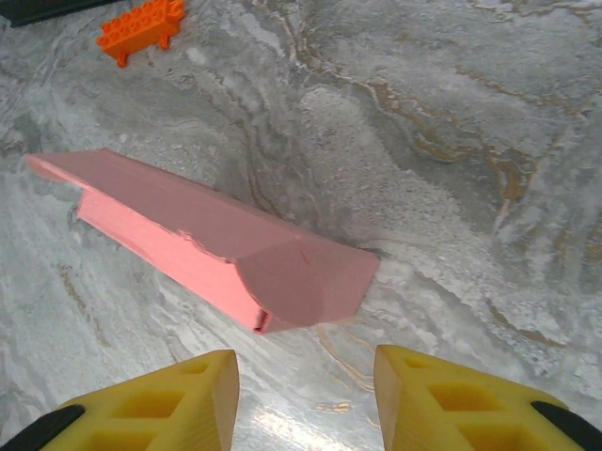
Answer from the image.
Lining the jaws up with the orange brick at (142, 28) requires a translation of 16.0 cm left and 9.6 cm up.
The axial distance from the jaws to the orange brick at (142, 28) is 34.7 cm.
